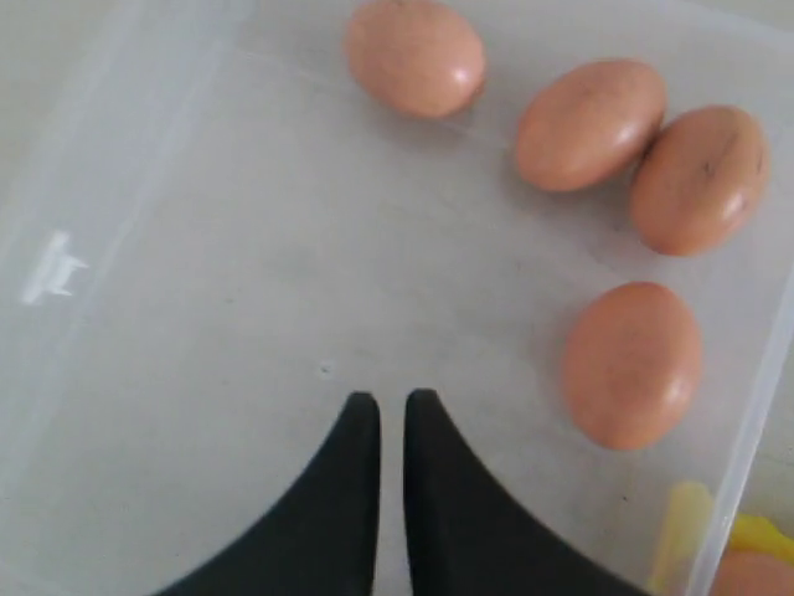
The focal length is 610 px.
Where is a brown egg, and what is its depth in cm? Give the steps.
Pixel: (633, 356)
Endpoints: (632, 283), (632, 448)
Size in the image = 448 − 283 = 165 px
Real size ≈ 5.2 cm
Depth = focal length × real size / size in the image = 610 × 5.2 / 165 = 19.2 cm
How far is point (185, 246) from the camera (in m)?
0.254
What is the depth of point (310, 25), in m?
0.267
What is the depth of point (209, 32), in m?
0.269
